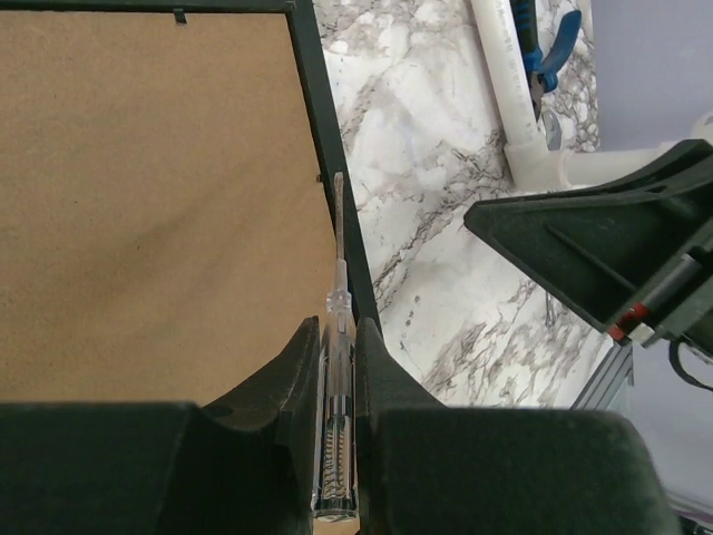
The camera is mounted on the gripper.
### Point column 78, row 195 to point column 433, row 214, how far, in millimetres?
228 millimetres

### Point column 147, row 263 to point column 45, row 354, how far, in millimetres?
49 millimetres

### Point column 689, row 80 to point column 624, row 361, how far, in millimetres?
396 millimetres

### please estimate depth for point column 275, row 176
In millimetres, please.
219 millimetres

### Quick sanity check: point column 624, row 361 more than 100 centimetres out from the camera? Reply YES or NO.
NO

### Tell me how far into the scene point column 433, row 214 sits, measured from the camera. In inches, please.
12.8 inches

